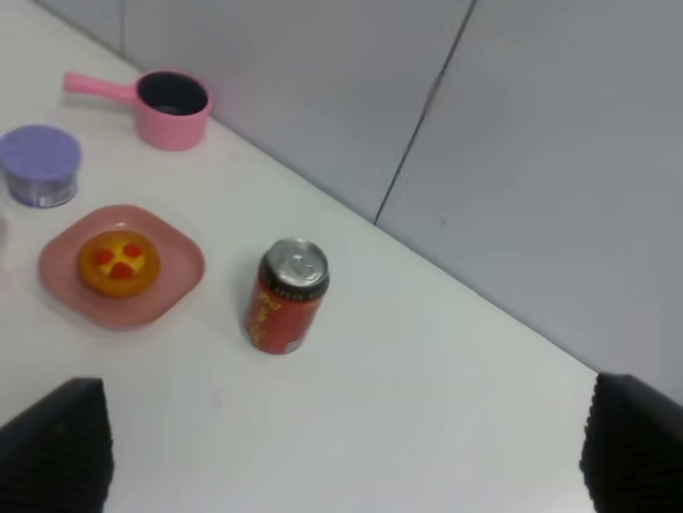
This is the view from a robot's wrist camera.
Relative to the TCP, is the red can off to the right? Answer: no
